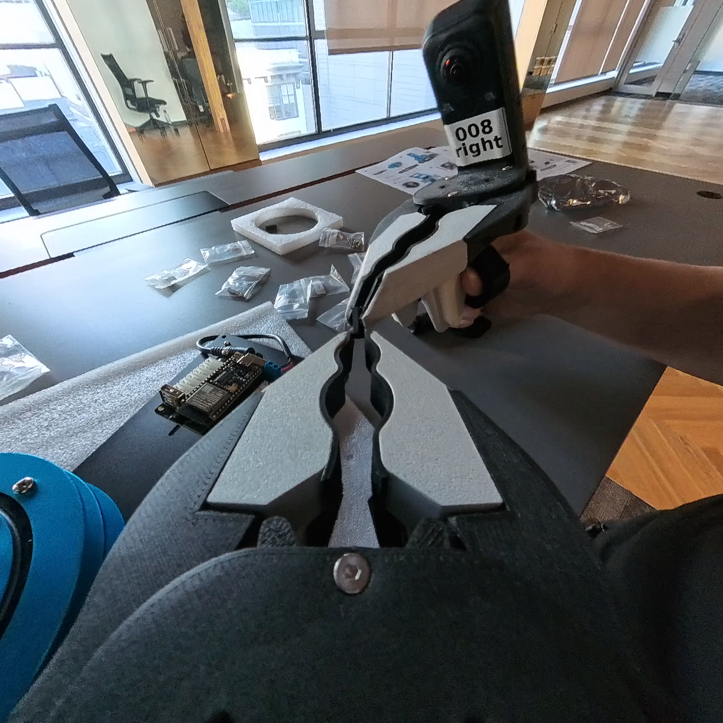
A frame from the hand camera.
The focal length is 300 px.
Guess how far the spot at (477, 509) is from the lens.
6.4 centimeters
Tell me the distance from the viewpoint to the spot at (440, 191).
20.2 centimeters
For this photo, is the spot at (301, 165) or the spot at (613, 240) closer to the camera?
The spot at (613, 240)
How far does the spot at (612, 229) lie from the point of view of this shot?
43.9 centimeters
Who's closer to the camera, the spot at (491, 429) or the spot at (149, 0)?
The spot at (491, 429)
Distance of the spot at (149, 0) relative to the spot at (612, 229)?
306.7 centimeters
